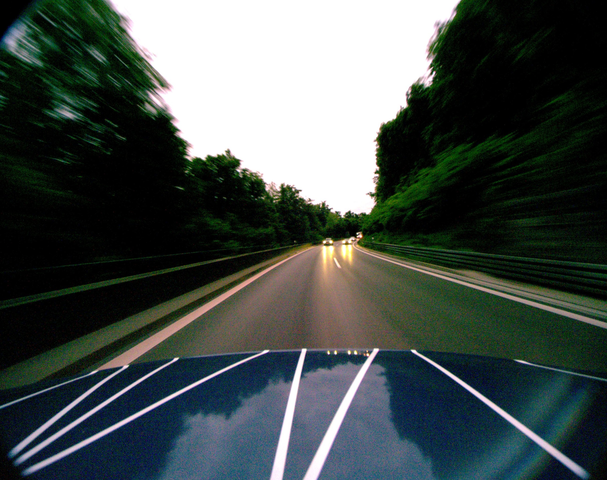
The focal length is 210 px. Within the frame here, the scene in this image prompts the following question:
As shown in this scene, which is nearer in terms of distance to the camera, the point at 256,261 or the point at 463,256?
the point at 463,256

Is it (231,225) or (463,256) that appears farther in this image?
(231,225)

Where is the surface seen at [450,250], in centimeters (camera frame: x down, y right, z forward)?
(44, 826, 1206)

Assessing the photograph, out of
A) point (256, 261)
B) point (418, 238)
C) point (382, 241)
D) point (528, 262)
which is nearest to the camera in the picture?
point (528, 262)

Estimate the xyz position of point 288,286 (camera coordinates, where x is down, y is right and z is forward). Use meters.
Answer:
(1.59, -0.57, 7.64)

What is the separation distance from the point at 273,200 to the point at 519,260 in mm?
53728

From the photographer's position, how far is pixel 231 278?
8837 mm

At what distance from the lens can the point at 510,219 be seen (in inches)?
275

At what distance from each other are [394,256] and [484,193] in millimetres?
6759

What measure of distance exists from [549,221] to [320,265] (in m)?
9.72

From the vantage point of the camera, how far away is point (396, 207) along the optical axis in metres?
23.2

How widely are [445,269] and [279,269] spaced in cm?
823

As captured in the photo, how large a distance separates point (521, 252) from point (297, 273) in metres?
8.16

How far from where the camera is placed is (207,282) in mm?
7032

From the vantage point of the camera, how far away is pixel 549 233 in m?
5.73

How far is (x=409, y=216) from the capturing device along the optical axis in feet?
65.9

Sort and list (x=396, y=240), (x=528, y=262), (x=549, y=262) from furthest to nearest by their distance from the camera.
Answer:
(x=396, y=240)
(x=528, y=262)
(x=549, y=262)

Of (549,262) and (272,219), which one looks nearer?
(549,262)

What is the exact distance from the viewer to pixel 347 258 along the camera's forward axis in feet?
57.8

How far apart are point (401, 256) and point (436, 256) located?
423 cm

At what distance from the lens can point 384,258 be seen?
55.6 ft

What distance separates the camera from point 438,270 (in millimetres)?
9800

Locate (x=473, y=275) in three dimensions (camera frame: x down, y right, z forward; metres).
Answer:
(1.26, 6.55, 8.25)
